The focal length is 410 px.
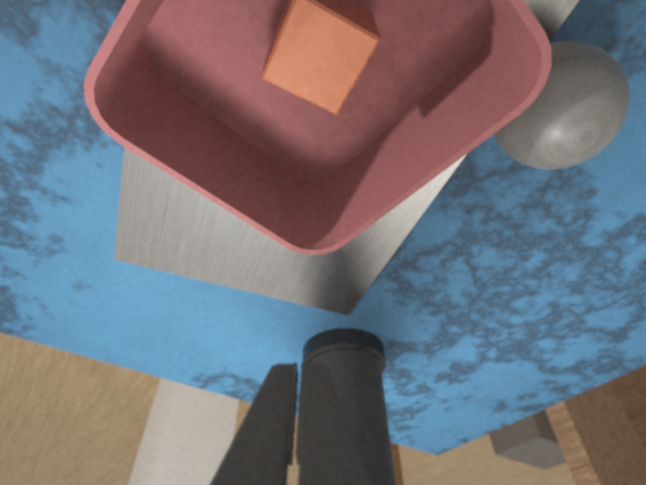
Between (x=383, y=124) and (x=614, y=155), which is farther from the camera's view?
(x=614, y=155)

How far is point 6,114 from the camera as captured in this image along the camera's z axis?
0.26m

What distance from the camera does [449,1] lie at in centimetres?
21.2

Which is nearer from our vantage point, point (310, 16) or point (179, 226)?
point (310, 16)

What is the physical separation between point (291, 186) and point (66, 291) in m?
0.25

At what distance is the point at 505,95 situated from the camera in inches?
7.54

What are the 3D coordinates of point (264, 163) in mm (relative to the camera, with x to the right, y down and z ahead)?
(-38, -52, 269)

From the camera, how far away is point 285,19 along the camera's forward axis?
181 millimetres

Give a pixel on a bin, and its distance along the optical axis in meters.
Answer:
[287,142], 0.270 meters

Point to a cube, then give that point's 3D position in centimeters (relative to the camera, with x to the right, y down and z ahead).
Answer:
(320, 45), at (-0.1, -9.1, 18.7)

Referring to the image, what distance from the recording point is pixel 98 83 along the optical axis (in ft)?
0.59

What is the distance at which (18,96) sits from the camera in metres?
0.25

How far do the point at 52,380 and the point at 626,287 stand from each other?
8.460 feet

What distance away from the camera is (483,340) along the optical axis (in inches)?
17.49

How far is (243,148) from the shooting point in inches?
10.23

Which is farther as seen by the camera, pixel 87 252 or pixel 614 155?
pixel 87 252

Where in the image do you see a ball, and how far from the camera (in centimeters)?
[570, 110], 19.2 centimeters

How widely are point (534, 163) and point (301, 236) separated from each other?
0.451 ft

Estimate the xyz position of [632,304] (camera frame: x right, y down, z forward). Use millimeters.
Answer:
(304, 60, 401)

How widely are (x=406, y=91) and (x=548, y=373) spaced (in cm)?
41.5
